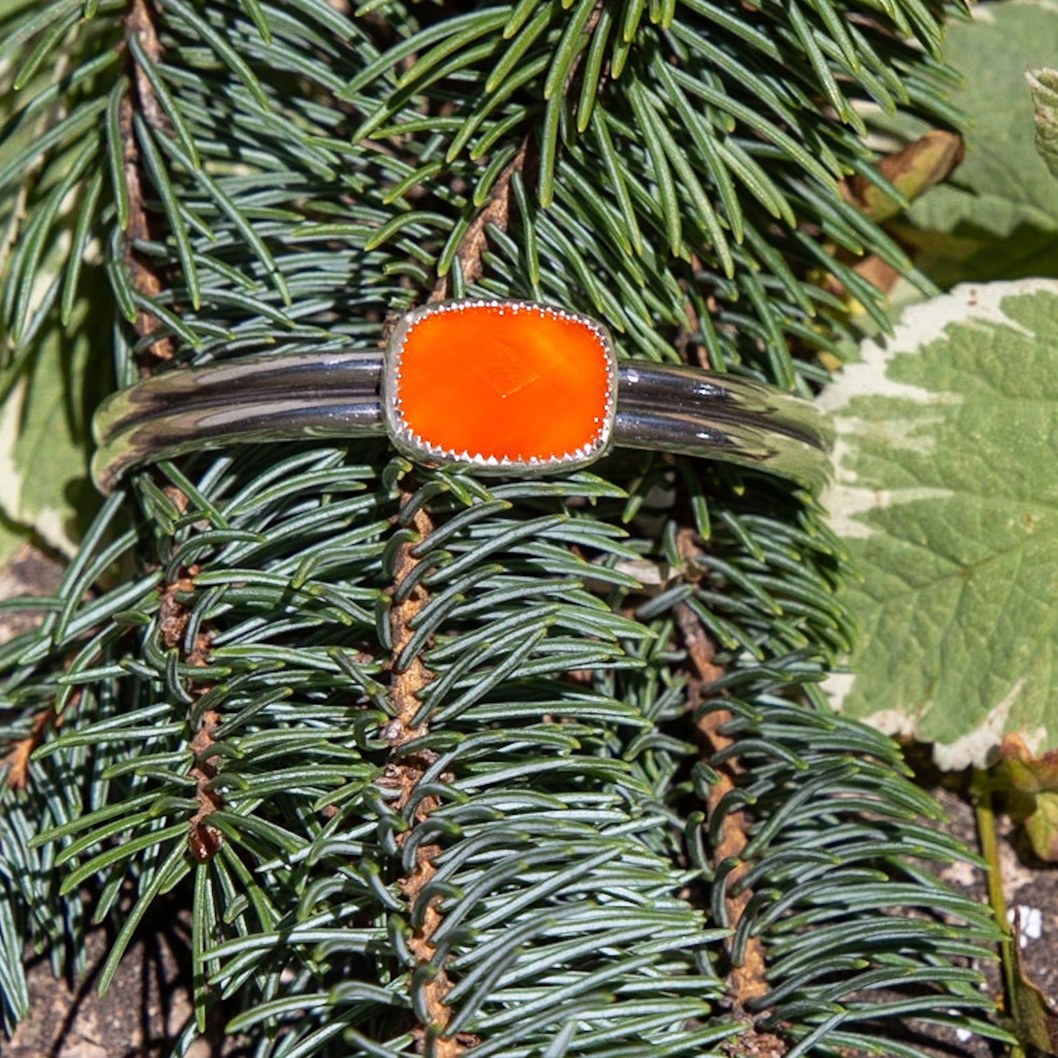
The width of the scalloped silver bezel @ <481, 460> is 1.9cm.
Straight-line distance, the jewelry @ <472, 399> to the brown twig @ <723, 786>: 4.3cm.
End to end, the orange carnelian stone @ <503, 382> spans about 1.8cm.
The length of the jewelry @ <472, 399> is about 6.0cm.
